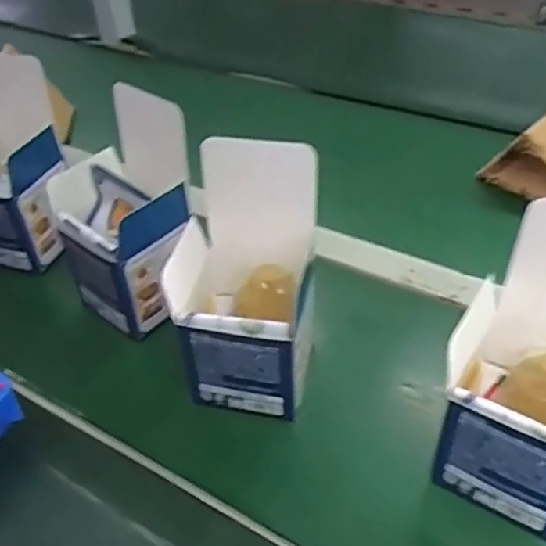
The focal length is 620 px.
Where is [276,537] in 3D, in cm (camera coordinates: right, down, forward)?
(0.2, 16.5, 39.0)

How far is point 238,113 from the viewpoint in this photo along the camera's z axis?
1.018m

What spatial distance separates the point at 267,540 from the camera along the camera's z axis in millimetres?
391

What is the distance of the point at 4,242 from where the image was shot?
0.588m

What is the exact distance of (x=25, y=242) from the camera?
58.2cm

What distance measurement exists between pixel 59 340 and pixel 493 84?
0.705 metres

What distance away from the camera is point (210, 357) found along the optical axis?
436mm

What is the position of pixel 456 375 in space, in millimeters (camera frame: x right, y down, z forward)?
(107, 60, 368)

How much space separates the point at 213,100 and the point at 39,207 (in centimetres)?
51.8

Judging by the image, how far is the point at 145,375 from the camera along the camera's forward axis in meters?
0.486

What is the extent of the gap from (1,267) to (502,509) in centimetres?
49.0

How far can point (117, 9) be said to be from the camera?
38.25 inches

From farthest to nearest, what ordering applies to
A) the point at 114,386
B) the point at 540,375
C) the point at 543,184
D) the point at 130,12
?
1. the point at 130,12
2. the point at 543,184
3. the point at 114,386
4. the point at 540,375

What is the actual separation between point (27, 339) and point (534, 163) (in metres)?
0.545

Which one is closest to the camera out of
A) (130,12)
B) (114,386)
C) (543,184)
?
(114,386)

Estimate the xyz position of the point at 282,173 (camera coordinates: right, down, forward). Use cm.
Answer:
(0.6, -6.3, 39.6)

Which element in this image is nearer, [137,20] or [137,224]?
[137,224]

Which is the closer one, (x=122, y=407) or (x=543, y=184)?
(x=122, y=407)

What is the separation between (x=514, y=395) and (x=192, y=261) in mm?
228

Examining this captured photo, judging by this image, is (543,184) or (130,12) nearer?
(543,184)

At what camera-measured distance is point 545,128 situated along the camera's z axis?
2.033 ft

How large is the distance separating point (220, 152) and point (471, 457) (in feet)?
0.816

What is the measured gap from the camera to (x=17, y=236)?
0.583 metres
